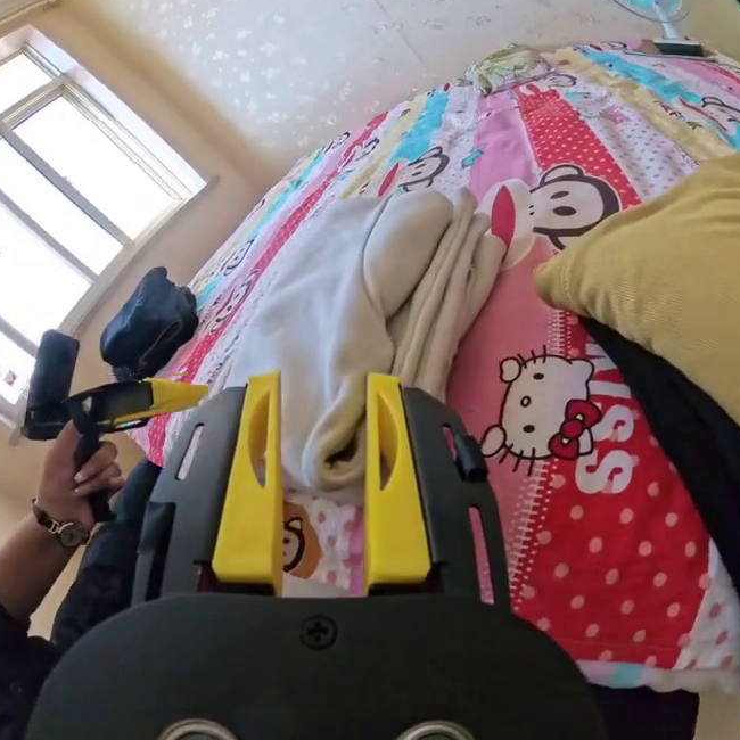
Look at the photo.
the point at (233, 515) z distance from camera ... 6.4 centimeters
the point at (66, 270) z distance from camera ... 108.6 centimeters
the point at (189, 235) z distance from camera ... 144.5 centimeters
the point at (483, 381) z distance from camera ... 21.1 centimeters
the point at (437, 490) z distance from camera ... 7.6 centimeters
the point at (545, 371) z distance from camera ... 19.3 centimeters
